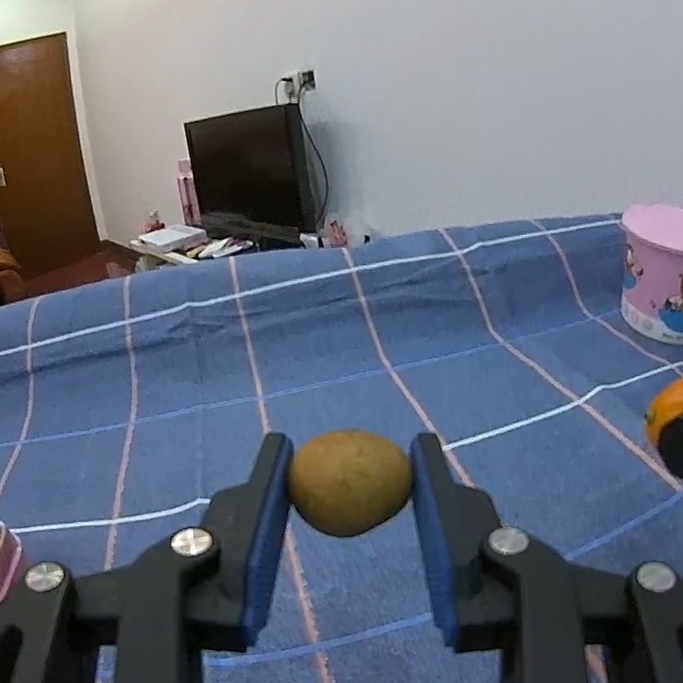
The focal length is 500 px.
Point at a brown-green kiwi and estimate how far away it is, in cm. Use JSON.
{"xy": [348, 480], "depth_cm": 10.2}
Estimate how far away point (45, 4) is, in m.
2.993
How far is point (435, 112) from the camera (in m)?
1.245
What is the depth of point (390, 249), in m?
0.395
